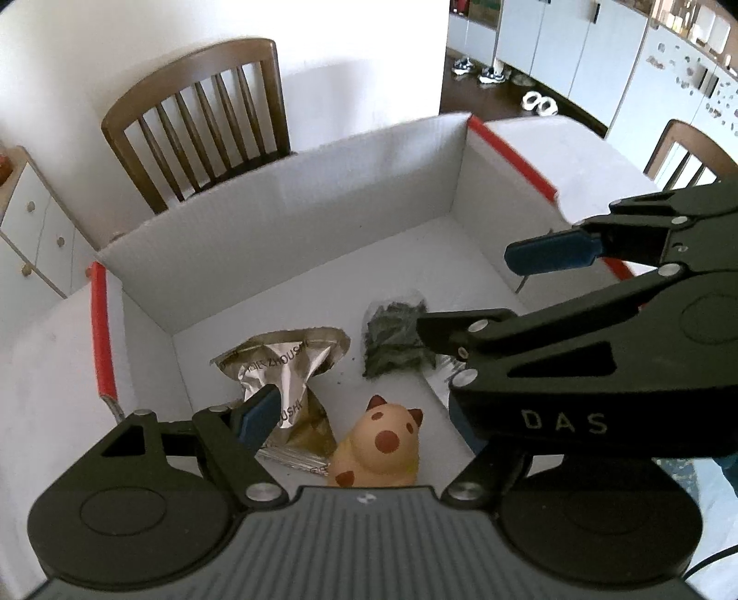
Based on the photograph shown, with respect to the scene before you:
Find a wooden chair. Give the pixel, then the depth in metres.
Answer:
(217,63), 0.606 metres

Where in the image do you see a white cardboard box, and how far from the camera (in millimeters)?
[285, 217], 223 millimeters

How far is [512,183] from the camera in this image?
212 mm

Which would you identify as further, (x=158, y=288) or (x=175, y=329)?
(x=175, y=329)

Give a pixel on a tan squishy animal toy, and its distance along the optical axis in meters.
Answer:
[376, 450], 0.162 meters

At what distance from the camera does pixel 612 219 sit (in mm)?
114

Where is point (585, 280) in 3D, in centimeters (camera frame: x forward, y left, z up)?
(18.7, -14.0, 1.7)

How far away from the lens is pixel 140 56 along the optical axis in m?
0.513

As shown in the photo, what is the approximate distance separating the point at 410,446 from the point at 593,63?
2.268m

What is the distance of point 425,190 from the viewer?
26.7 cm

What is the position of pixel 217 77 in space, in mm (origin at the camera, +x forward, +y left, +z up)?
(651, 361, 563)

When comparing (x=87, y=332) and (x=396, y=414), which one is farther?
(x=87, y=332)

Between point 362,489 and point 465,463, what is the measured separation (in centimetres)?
17.4

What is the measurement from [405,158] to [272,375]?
171 millimetres

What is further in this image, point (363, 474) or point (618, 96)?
point (618, 96)

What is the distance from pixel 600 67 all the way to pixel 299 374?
7.371ft

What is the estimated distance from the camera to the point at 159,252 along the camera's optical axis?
0.615 ft

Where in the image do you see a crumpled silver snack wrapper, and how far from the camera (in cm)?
(282, 365), 20.1 cm

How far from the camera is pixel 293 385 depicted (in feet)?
0.644

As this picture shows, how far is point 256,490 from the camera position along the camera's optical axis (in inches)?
2.37

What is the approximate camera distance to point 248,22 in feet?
1.954
